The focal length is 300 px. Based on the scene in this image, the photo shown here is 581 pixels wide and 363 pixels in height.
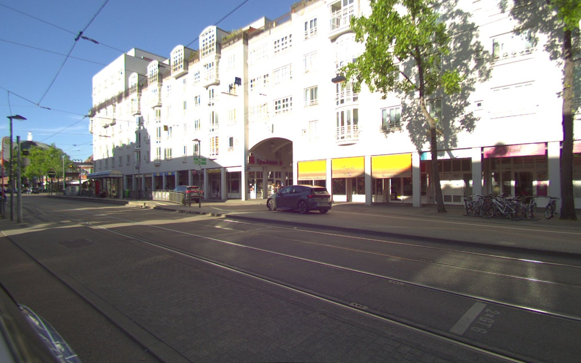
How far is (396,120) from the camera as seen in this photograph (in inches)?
796

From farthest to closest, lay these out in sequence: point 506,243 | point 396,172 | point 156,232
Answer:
point 396,172 → point 156,232 → point 506,243

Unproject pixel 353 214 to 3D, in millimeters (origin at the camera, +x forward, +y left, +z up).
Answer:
(16757, -3749, -1833)

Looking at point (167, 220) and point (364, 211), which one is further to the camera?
point (364, 211)

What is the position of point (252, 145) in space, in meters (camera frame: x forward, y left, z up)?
(30.11, 3.33, 3.35)

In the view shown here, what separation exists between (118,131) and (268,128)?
36.1 m

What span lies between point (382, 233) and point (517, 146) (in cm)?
1189

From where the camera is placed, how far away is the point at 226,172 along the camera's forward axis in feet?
106

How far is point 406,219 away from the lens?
13.8 m

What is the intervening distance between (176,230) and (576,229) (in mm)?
14433

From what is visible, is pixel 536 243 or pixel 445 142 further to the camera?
pixel 445 142

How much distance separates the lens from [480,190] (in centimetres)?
1679

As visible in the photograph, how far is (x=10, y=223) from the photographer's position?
12.9 m

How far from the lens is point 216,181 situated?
38266mm

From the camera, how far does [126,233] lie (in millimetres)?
10337

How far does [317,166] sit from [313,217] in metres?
10.5

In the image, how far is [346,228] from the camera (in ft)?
32.7

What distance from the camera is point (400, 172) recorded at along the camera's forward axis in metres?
19.8

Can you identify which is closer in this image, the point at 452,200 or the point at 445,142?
the point at 445,142

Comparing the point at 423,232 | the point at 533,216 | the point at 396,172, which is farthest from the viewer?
the point at 396,172

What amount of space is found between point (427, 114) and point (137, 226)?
17.2 meters

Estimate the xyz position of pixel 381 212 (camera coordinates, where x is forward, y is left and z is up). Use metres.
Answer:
(18.07, -5.72, -1.84)

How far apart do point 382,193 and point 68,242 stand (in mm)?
20627
